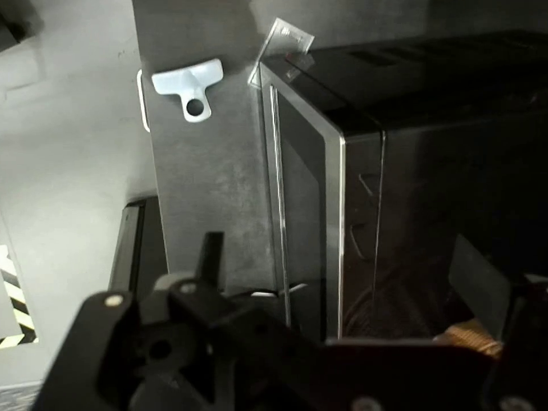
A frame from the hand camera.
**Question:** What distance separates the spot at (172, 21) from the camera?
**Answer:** approx. 515 millimetres

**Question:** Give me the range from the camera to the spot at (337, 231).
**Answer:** approx. 310 millimetres

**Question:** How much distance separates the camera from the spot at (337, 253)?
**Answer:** approx. 320 millimetres

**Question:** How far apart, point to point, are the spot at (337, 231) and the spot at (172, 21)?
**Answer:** approx. 363 millimetres

